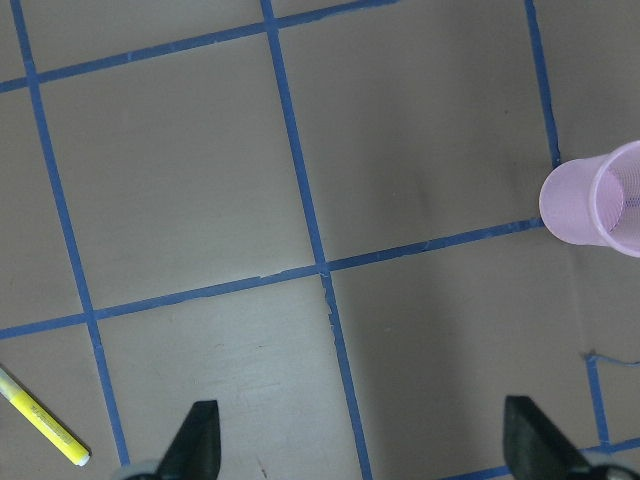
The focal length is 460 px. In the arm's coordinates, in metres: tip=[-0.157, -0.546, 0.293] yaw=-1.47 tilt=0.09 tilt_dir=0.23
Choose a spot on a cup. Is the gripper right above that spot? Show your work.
Cup: at (594, 199)
Going straight down, the gripper lands at: (341, 292)
Offset right in the picture ≈ 0.192 m
Offset up in the picture ≈ 0.081 m
Picture right, in the arm's axes = (cos(yaw), sin(yaw)) = (cos(-1.47), sin(-1.47)) = (0.101, -0.995)
Picture up, in the arm's axes = (-sin(yaw), cos(yaw)) = (0.995, 0.101)
Move = offset right × picture right + offset up × picture up = 0.192 × (0.101, -0.995) + 0.081 × (0.995, 0.101) = (0.100, -0.183) m
Target = tip + move = (-0.157, -0.546) + (0.100, -0.183) = (-0.057, -0.729) m
Length of the move = √(0.100² + (-0.183)²) = 0.209 m
Lined up (within 0.02 m)? 0.209 ≥ 0.02, so no
